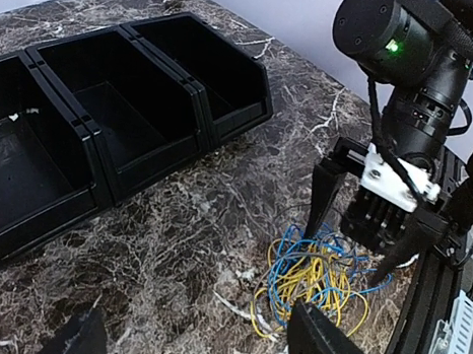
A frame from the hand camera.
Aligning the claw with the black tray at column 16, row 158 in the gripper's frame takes 0.18 m to the left and 0.06 m down.
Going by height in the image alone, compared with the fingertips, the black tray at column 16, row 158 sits higher.
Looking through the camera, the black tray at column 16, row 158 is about 0.32 m away.
